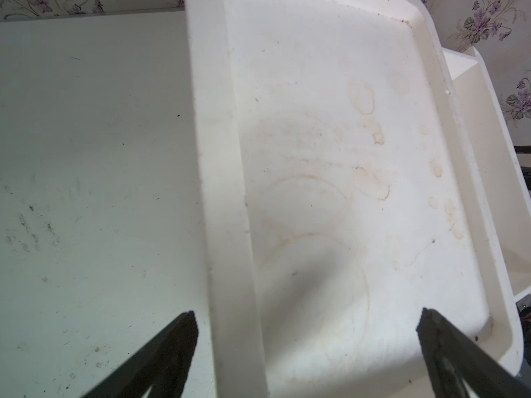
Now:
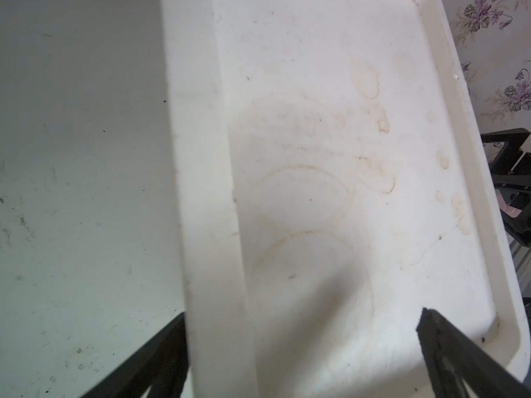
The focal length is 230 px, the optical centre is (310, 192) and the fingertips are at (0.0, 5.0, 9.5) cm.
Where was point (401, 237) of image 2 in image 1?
[396, 239]
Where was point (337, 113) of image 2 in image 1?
[336, 128]
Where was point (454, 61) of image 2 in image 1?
[446, 78]
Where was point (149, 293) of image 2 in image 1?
[162, 295]
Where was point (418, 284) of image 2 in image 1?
[412, 283]
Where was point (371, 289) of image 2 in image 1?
[367, 286]
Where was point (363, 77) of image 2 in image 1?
[360, 96]
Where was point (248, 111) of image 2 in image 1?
[257, 128]
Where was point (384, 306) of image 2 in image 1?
[379, 303]
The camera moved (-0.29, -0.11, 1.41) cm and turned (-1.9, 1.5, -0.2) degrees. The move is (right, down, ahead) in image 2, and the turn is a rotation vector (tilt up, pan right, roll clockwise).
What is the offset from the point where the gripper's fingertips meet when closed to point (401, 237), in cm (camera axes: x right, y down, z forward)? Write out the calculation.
In image 1: (396, 239)
Lens distortion: small, but non-square pixels can throw off triangulation
Depth ≈ 13.1 cm
Right of the camera ≈ 5.2 cm
Down from the camera ≈ 2.4 cm
Offset = (right, down, depth) - fingertips = (5.2, 2.4, 13.1) - (0.0, 5.0, 9.5) = (5.2, -2.6, 3.6) cm
Between the fingers? no
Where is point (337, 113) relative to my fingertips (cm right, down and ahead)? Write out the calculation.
In image 1: (336, 128)
Lens distortion: small
Corrected for the turn = (336, 128) rotated by (1.9, -1.5, 0.2) degrees = (330, 120)
Parallax in x = 330 - 337 = -7 px, too small to triangulate
Depth ≈ 12.7 cm
Right of the camera ≈ 1.5 cm
Down from the camera ≈ -4.1 cm
Offset = (right, down, depth) - fingertips = (1.5, -4.1, 12.7) - (0.0, 5.0, 9.5) = (1.5, -9.1, 3.2) cm
Between the fingers? no
